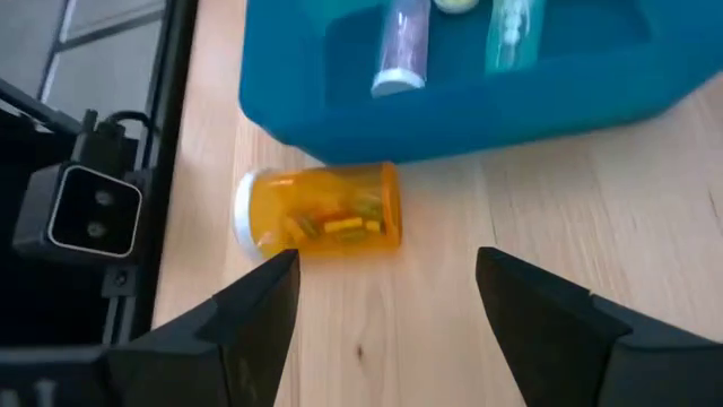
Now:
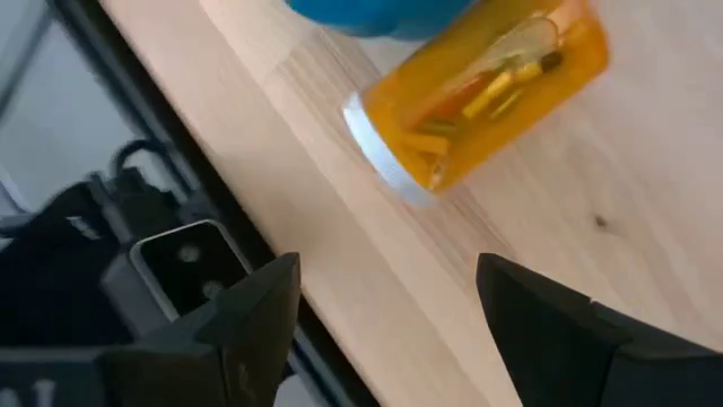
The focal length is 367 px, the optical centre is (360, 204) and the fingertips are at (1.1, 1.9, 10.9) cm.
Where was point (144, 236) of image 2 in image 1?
[85, 166]
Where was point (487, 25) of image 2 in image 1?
[364, 180]
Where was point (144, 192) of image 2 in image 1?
[115, 142]
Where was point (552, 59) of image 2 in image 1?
[383, 225]
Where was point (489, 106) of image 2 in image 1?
[340, 231]
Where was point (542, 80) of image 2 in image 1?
[376, 235]
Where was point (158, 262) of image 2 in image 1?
[74, 187]
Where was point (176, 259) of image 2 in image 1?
[92, 195]
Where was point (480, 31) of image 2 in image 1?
[358, 180]
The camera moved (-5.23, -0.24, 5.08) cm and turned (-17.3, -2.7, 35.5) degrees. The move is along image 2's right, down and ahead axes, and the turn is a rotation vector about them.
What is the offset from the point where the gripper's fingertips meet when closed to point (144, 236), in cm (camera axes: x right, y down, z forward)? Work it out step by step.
Match in image 1: (85, 166)
Lens distortion: small
Corrected for the turn = (85, 166) rotated by (17.3, 2.7, -35.5) degrees = (104, 222)
Disparity in x = 104 − 144 = -40 px
Pixels from centre = 104 − 360 = -256 px
Depth = (focal length × move right − pixels from centre × move ahead) / disparity = (367 × (-5.23) − (-256) × 5.08) / (-40) = (-1919.41 − (-1300.48)) / (-40) = -618.93 / (-40) = 15.5 cm
Right of the camera = (x − centre x) × depth / focal length = (144 − 360) × 15.5 / 367 = -9.1 cm
Down from the camera = (y − centre y) × depth / focal length = (236 − 204) × 15.5 / 367 = 1.4 cm
From the fingertips = (right, down, depth) − fingertips = (-9.1, 1.4, 15.5) − (1.1, 1.9, 10.9) = (-10.2, -0.5, 4.6) cm
If I closed now, would that point be between the fingertips? no
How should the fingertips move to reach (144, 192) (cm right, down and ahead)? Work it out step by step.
Match in image 1: (115, 142)
Lens distortion: small
Corrected for the turn = (115, 142) rotated by (17.3, 2.7, -35.5) degrees = (107, 187)
Disparity in x = 107 − 144 = -37 px
Pixels from centre = 107 − 360 = -253 px
Depth = (focal length × move right − pixels from centre × move ahead) / disparity = (367 × (-5.23) − (-253) × 5.08) / (-37) = (-1919.41 − (-1285.24)) / (-37) = -634.17 / (-37) = 17.1 cm
Right of the camera = (x − centre x) × depth / focal length = (144 − 360) × 17.1 / 367 = -10.1 cm
Down from the camera = (y − centre y) × depth / focal length = (192 − 204) × 17.1 / 367 = -0.6 cm
From the fingertips = (right, down, depth) − fingertips = (-10.1, -0.6, 17.1) − (1.1, 1.9, 10.9) = (-11.2, -2.5, 6.2) cm
If I closed now, would that point be between the fingertips? no
